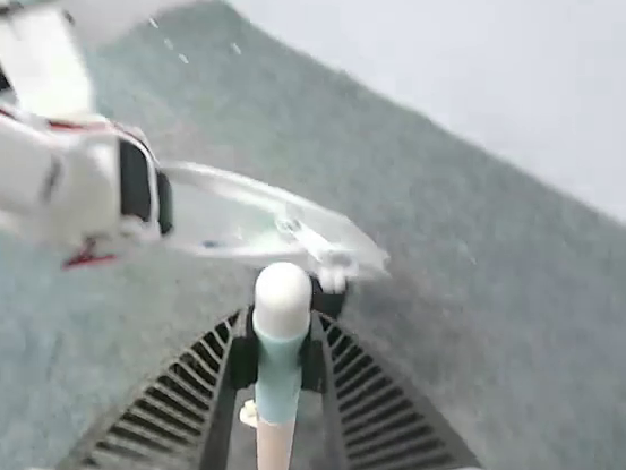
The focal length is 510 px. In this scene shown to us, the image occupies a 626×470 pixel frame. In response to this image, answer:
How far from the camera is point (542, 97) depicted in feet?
1.406

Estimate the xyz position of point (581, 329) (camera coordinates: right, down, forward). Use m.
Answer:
(0.212, 0.074, 0.404)

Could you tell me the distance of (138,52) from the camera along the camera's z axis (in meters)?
0.657

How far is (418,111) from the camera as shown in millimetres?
530

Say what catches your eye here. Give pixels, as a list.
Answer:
- white-capped pen (276, 386)

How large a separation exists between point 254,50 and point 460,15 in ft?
0.986

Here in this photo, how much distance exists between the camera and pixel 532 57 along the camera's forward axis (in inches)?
16.24

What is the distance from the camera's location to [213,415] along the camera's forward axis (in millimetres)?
93

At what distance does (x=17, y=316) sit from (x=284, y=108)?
1.111 ft

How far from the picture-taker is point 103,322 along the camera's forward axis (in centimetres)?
43.0

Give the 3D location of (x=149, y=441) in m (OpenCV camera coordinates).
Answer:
(-0.027, 0.034, 0.085)

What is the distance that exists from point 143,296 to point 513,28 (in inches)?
14.86

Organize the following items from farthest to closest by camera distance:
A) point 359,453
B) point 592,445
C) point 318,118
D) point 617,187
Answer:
point 318,118, point 617,187, point 592,445, point 359,453

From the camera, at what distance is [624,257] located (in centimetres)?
44.5

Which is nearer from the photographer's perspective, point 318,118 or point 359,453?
point 359,453

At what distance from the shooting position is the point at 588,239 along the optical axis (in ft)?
1.497

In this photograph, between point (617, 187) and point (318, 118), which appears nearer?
point (617, 187)

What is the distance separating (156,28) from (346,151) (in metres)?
0.344
